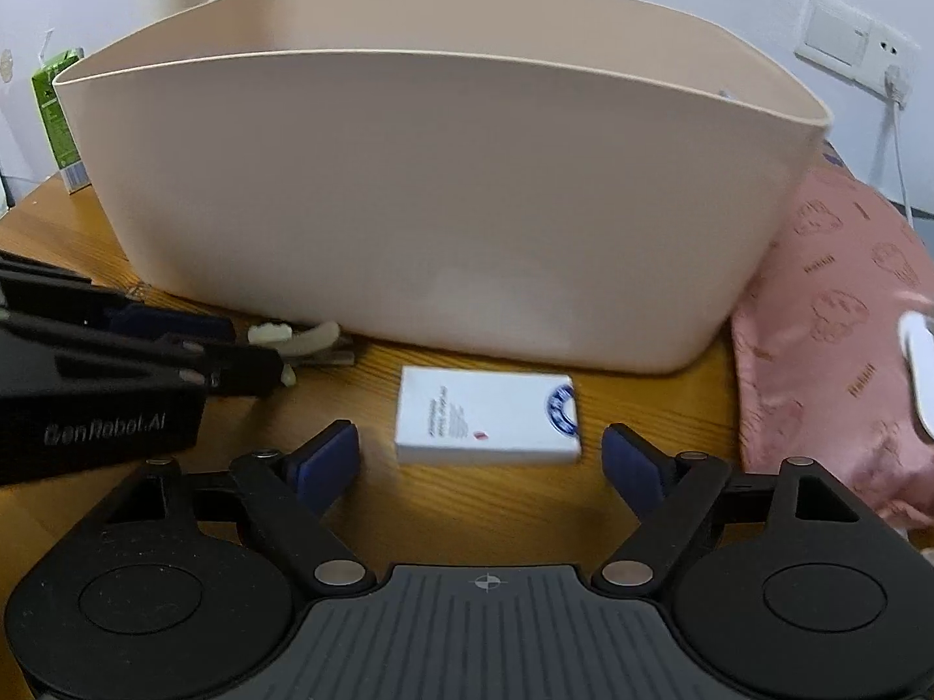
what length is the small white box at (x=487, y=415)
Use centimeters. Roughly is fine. 6 centimeters
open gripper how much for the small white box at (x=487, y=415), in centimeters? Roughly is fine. 3 centimeters
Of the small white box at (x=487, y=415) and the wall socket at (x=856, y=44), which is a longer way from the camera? the wall socket
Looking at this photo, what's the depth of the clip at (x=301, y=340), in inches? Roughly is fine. 7 inches
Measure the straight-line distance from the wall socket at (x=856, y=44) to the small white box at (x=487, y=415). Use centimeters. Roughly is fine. 59 centimeters
